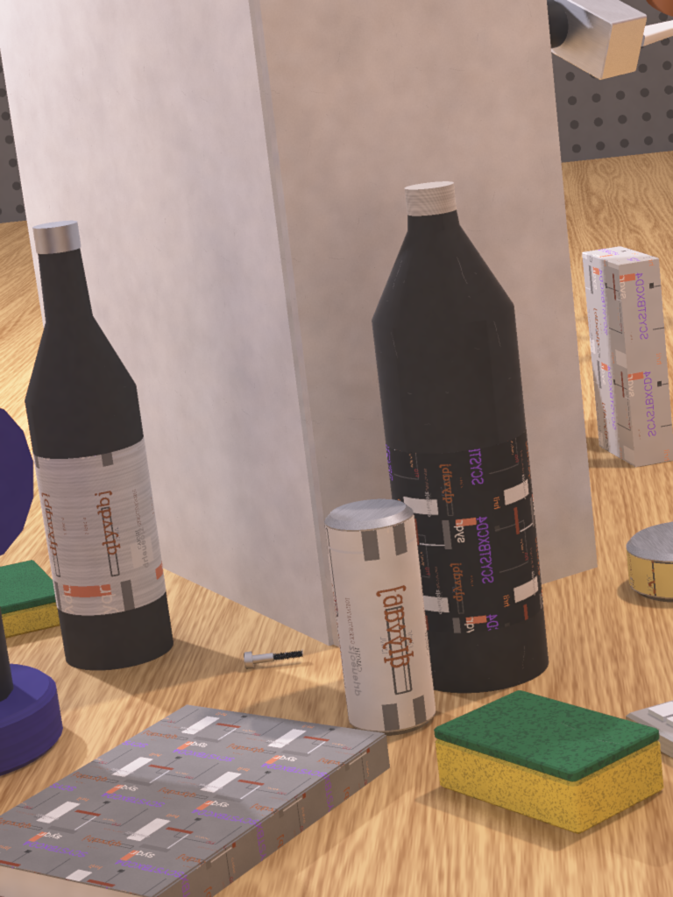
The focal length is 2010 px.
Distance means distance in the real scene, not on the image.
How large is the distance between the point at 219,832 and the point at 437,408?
0.302 meters

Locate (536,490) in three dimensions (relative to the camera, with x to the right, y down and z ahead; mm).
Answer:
(142, 29, 1423)

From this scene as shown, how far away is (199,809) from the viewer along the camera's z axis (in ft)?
3.522

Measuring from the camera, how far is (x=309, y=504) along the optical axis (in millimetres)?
1342

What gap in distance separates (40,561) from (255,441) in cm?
33.0

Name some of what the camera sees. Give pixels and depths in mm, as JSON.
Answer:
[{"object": "box", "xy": [628, 355], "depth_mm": 1687}, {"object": "bottle", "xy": [93, 476], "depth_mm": 1336}]

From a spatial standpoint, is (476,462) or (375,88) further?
(375,88)

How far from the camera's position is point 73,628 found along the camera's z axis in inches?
54.00

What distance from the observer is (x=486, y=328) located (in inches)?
47.23

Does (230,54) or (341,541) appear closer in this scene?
(341,541)

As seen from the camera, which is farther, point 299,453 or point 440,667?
point 299,453

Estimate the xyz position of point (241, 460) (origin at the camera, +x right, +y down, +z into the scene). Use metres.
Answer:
(-0.067, 0.008, 1.419)

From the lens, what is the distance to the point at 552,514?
1.434m

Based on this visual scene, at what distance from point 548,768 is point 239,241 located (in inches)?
18.29

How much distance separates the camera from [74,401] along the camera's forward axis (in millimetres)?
1325

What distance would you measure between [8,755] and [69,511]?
0.200 meters

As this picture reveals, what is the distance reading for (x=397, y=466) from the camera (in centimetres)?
123.6

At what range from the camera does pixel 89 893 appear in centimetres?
100.7
